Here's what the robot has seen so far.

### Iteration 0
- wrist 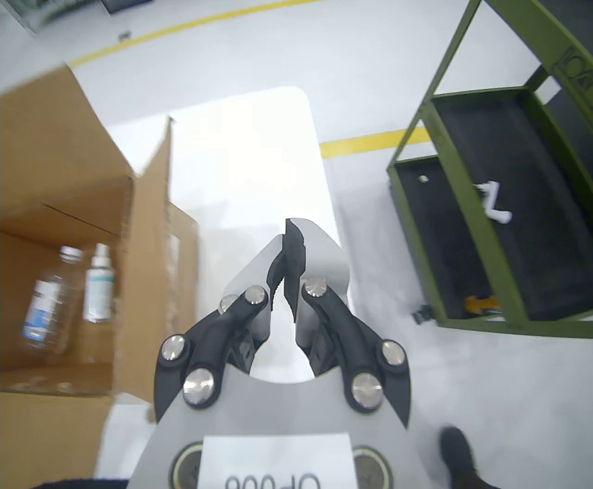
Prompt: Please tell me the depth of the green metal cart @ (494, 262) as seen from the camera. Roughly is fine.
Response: approx. 485 millimetres

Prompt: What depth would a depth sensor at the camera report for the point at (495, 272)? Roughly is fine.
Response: approx. 484 millimetres

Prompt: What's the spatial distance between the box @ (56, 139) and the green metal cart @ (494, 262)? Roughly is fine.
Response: approx. 795 millimetres


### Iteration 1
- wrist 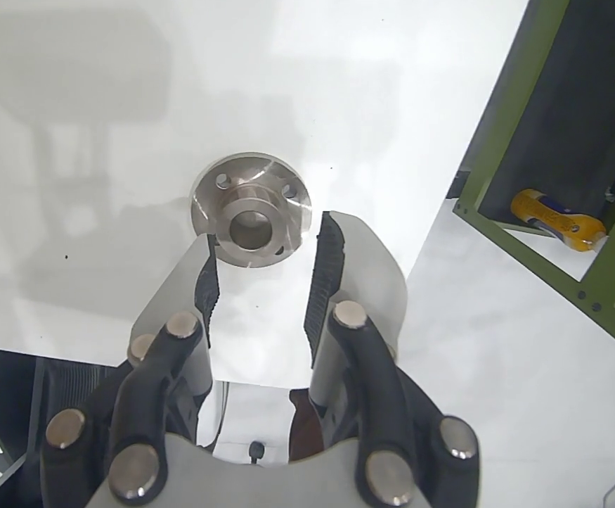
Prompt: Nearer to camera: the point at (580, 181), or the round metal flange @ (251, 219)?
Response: the round metal flange @ (251, 219)

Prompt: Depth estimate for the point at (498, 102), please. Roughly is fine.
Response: approx. 706 millimetres

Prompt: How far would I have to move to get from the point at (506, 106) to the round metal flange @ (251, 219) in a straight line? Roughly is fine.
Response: approx. 674 millimetres

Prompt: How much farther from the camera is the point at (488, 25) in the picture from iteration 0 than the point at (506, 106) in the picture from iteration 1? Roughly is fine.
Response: 736 millimetres


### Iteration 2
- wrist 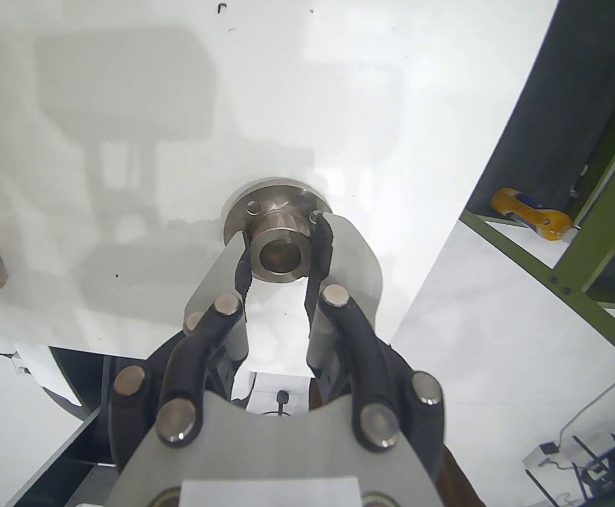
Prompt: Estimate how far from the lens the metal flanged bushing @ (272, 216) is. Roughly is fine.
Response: approx. 123 millimetres

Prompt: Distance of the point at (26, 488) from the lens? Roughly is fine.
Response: approx. 419 millimetres

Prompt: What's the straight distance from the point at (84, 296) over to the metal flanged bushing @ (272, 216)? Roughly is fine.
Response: approx. 135 millimetres

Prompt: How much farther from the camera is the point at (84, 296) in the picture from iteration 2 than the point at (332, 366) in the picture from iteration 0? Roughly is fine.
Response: 83 millimetres


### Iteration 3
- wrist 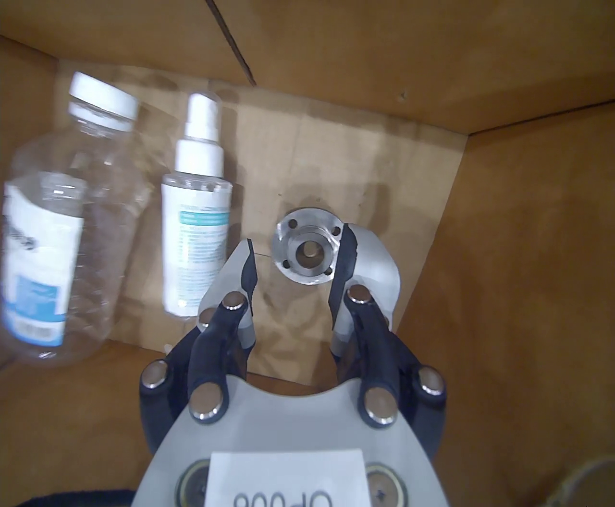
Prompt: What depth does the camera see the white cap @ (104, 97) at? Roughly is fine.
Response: approx. 105 millimetres

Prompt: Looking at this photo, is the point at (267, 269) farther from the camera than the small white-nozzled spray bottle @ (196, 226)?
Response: yes

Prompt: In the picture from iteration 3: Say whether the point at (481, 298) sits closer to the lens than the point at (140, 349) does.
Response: yes

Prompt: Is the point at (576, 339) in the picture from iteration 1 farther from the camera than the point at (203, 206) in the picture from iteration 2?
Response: yes

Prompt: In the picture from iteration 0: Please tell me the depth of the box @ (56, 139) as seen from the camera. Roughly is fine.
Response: approx. 227 millimetres

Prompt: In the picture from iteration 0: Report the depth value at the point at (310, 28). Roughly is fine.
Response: approx. 1483 millimetres

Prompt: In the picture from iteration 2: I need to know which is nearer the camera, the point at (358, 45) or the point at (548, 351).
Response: the point at (358, 45)

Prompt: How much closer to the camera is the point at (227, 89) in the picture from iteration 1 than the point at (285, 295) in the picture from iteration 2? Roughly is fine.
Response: 34 millimetres

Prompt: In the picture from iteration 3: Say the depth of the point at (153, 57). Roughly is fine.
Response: approx. 123 millimetres

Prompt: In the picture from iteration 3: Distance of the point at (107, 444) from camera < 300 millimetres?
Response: yes

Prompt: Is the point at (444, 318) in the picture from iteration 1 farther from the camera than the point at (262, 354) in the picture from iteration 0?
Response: yes

